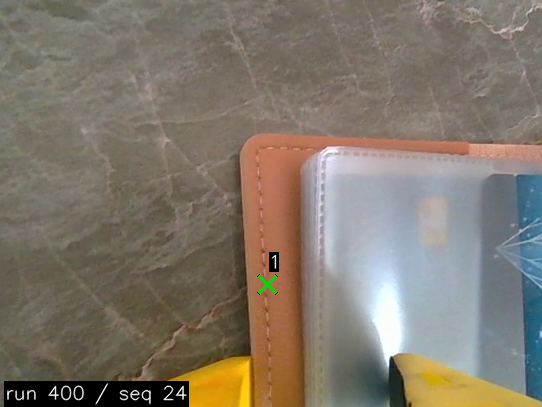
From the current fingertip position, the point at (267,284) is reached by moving 1.3 centimetres to the left, 1.9 centimetres up and 0.8 centimetres forward.
